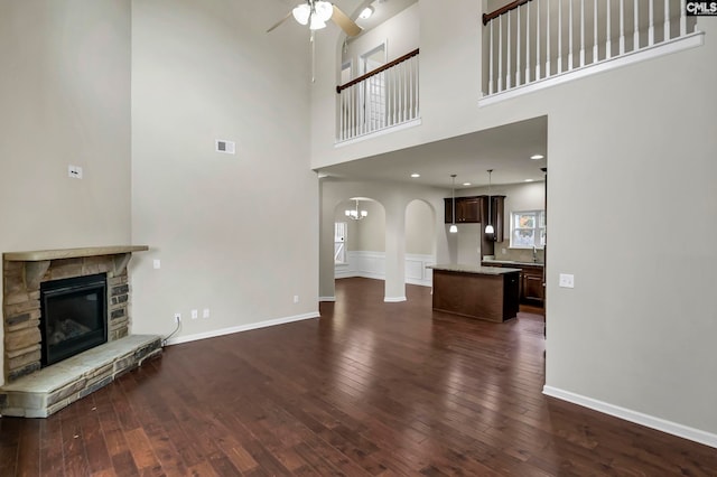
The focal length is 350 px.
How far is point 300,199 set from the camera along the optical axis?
20.6ft

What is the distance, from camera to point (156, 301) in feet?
15.8

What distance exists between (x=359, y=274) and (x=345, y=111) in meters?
7.37

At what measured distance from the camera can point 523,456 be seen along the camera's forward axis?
7.99 feet

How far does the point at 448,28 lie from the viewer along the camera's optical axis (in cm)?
411

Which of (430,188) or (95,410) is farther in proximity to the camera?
(430,188)

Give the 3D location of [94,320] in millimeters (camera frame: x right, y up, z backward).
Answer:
(-3120, -974, -4145)

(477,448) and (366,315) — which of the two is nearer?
(477,448)

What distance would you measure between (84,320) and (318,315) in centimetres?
353

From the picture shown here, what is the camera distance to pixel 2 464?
2354 millimetres

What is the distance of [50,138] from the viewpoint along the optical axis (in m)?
3.46

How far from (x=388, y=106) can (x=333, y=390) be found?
3.85 meters

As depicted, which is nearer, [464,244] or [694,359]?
[694,359]

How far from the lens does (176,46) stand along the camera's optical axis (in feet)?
16.0

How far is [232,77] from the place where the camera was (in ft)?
17.7

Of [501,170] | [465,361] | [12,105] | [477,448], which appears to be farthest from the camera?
[501,170]

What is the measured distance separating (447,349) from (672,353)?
240cm

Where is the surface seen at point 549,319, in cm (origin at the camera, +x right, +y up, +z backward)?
(185, -79, -339)

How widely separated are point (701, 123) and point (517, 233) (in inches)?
234

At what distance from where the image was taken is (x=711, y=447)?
2537mm

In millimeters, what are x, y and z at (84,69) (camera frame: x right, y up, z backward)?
(-3006, 1850, -3846)

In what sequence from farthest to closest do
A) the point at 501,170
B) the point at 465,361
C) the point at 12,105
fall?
the point at 501,170 → the point at 465,361 → the point at 12,105

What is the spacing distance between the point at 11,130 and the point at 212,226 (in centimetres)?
247
